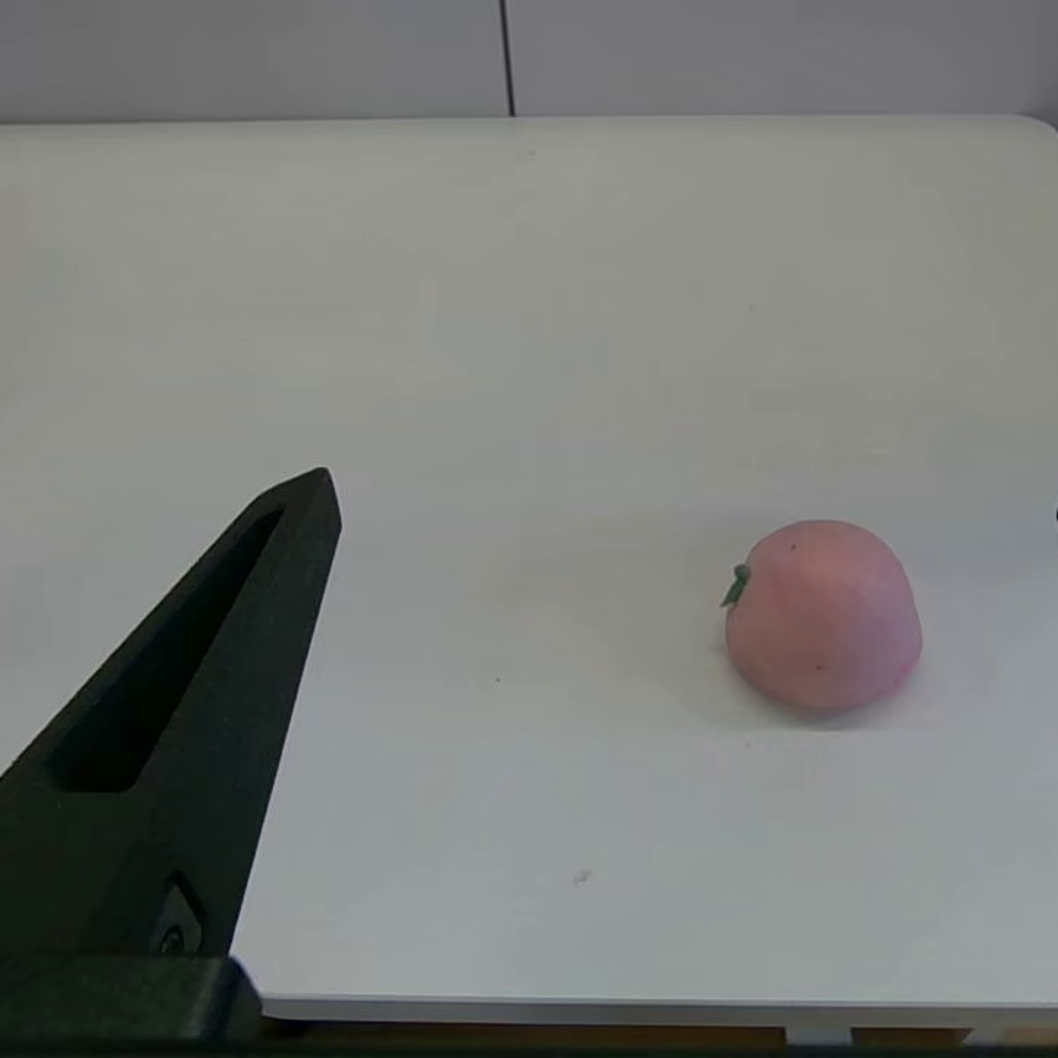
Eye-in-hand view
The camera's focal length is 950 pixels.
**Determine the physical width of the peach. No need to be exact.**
0.06 m.

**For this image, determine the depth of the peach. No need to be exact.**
0.27 m.

